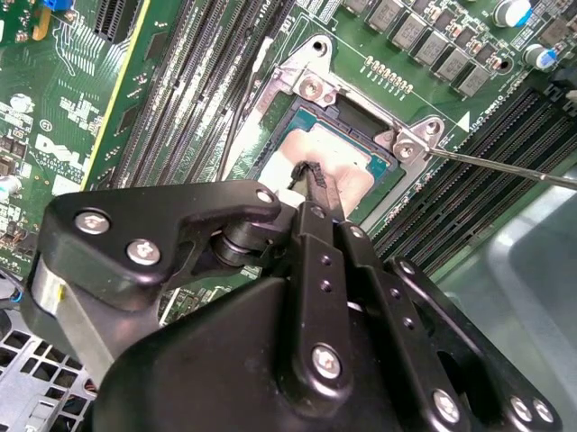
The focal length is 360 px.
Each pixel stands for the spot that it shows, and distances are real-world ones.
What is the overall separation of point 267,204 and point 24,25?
3.92 inches

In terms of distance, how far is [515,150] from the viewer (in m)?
0.149

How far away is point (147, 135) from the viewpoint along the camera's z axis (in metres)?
0.151

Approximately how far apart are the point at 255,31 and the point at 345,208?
81mm

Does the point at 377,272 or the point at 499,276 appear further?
the point at 499,276

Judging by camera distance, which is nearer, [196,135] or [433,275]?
[196,135]

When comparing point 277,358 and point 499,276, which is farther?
point 499,276

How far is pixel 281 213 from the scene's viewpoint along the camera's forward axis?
12.4cm

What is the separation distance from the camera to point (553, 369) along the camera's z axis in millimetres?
126

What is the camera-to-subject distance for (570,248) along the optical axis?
14.4 centimetres

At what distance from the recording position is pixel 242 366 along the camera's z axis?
2.50 inches

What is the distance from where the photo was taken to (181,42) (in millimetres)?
131

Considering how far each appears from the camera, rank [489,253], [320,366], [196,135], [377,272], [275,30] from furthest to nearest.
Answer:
1. [489,253]
2. [196,135]
3. [275,30]
4. [377,272]
5. [320,366]

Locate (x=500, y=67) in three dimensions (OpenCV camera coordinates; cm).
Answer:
(8.1, -5.5, 13.4)

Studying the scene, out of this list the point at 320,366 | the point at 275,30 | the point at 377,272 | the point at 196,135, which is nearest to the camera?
the point at 320,366

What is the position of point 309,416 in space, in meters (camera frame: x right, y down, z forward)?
(0.004, 0.035, 0.060)

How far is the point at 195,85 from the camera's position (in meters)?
0.140

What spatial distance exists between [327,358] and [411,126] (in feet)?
0.368

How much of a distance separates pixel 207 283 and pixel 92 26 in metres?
0.134

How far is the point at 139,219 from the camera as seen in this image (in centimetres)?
8.0

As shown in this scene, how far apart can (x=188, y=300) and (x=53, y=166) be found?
0.099m

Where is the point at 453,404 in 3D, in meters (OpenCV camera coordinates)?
(0.032, 0.037, 0.068)

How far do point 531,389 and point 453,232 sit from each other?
3.59 inches
